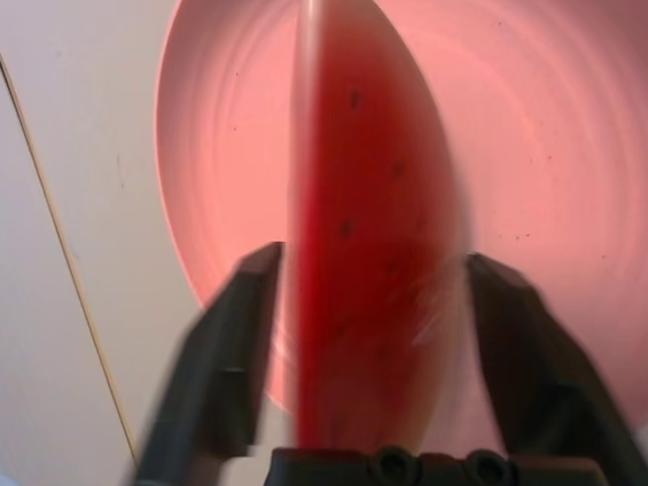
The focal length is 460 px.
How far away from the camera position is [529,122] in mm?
119

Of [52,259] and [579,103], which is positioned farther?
[52,259]

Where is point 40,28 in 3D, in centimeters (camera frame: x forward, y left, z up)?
(26.3, 16.3, 12.4)

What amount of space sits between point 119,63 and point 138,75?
0.016 meters

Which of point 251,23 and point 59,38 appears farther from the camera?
point 59,38

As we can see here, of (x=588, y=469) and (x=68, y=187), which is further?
(x=68, y=187)

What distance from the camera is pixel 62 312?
0.393 m

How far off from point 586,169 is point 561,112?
0.052ft

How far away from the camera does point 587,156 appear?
0.112 meters

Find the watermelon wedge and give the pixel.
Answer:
(366, 271)

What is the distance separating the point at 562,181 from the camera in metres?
0.118

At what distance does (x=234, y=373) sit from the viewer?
8.0 centimetres

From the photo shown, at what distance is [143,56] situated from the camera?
215mm

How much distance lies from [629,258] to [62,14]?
286 millimetres

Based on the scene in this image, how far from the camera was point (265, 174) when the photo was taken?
0.179 meters

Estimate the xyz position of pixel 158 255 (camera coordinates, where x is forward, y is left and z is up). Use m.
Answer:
(0.266, 0.096, -0.007)

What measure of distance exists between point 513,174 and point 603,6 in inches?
1.75

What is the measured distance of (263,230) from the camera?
0.621 feet
